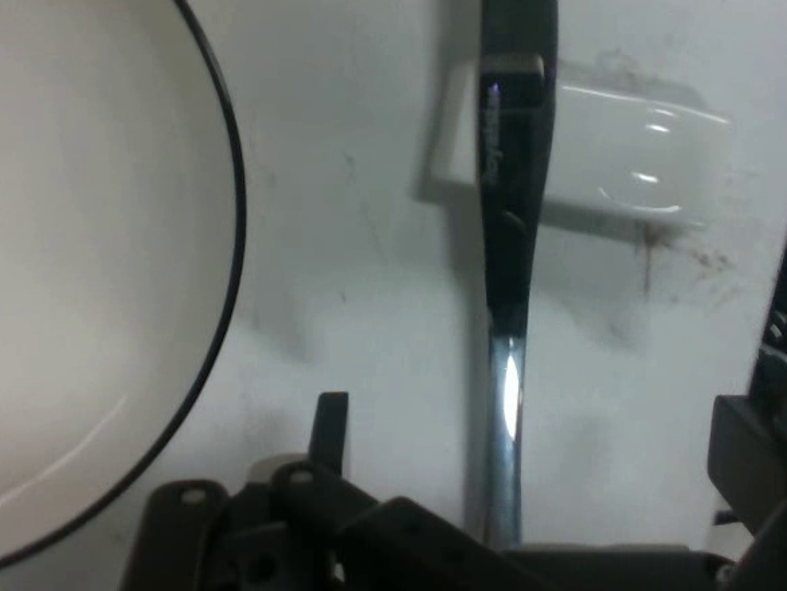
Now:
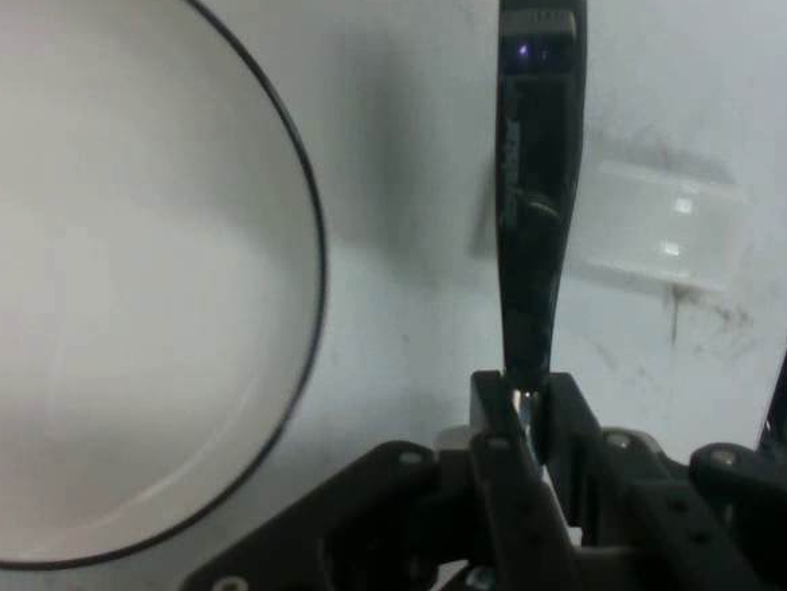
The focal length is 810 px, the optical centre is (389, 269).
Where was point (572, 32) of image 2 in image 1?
moved
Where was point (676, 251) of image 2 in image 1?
[650, 182]
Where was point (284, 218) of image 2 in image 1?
[190, 153]
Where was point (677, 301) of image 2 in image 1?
[649, 247]
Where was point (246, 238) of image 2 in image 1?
[145, 179]
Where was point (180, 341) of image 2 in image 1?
[67, 307]
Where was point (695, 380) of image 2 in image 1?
[671, 336]
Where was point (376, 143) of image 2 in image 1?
[300, 63]
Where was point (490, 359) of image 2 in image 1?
[441, 318]
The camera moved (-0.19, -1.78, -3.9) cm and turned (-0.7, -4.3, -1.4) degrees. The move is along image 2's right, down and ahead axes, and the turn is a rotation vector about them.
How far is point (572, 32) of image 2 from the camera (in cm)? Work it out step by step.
Match in image 1: it moved, so can't triangulate
Depth by eye ≈ 15.0 cm
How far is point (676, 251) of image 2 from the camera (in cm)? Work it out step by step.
Match in image 1: (650, 182)
Lens distortion: small
Without the rotation = (650, 182) rotated by (0.7, 4.3, 1.4) degrees = (722, 177)
Parallax in y = 177 − 251 = -74 px
Pixels from centre = 177 − 269 = -92 px
Depth = (focal length × move down − pixels from centre × move ahead) / parallax = (810 × (-1.78) − (-92) × (-3.9)) / (-74) = (-1441.8 − 358.8) / (-74) = -1800.6 / (-74) = 24.3 cm
